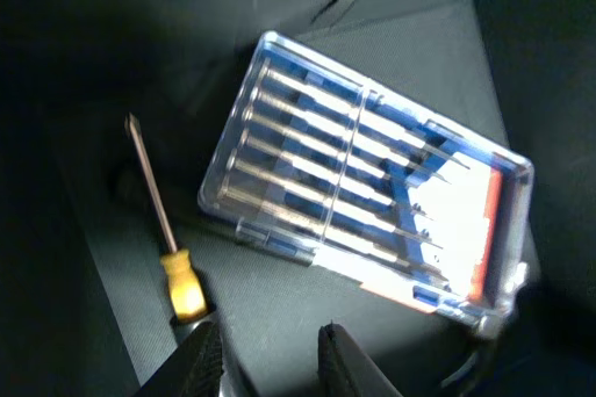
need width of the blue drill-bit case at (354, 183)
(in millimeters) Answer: 76 mm.
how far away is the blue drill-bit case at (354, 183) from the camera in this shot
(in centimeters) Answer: 14.6 cm.
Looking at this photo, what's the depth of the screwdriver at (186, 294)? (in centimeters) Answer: 13.4 cm.
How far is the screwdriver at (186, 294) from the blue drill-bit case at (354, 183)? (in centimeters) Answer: 7.5 cm.
